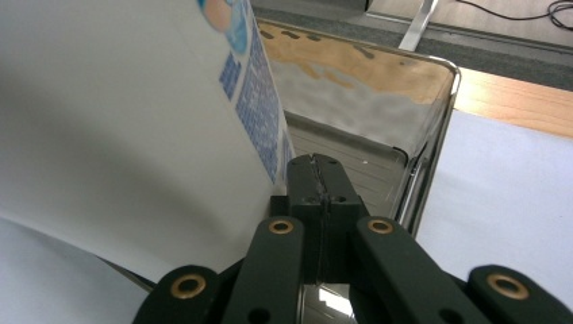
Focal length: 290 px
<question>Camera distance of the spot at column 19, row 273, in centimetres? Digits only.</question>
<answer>17.7</answer>
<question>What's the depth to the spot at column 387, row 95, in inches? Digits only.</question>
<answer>7.1</answer>
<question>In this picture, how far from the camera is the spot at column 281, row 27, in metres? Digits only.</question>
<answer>0.177</answer>
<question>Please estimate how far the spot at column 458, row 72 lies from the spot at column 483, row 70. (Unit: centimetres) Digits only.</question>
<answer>129.2</answer>
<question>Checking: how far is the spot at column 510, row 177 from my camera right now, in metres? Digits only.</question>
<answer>0.192</answer>
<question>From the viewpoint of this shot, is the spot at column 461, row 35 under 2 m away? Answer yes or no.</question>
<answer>Yes.</answer>
